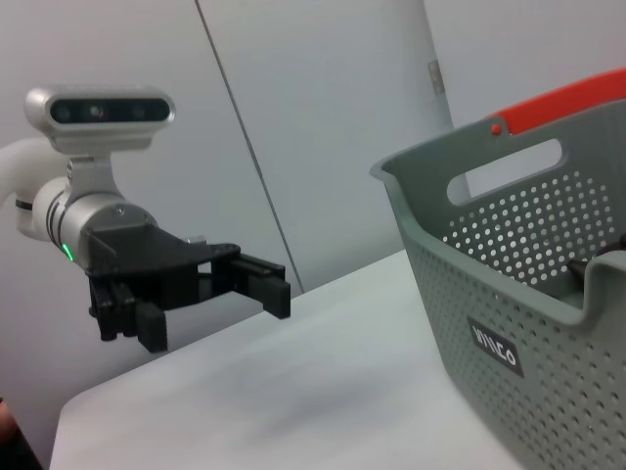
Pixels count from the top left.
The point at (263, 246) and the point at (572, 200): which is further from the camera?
The point at (263, 246).
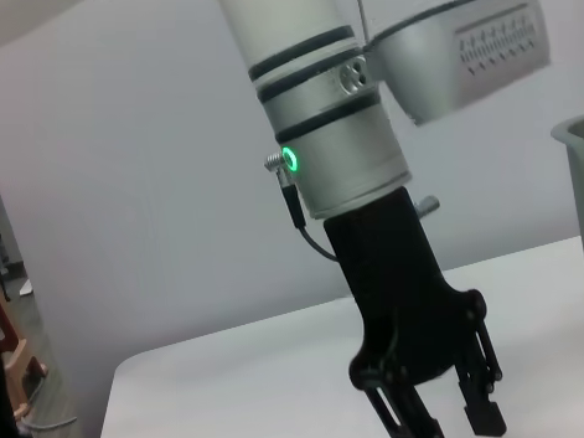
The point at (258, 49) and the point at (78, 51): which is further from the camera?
The point at (78, 51).
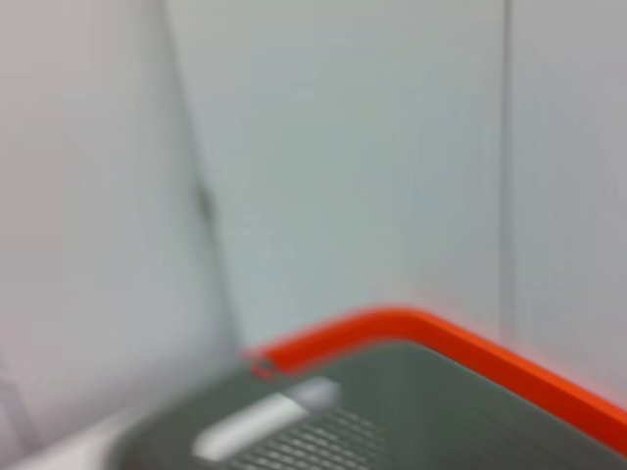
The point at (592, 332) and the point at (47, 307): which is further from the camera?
The point at (47, 307).
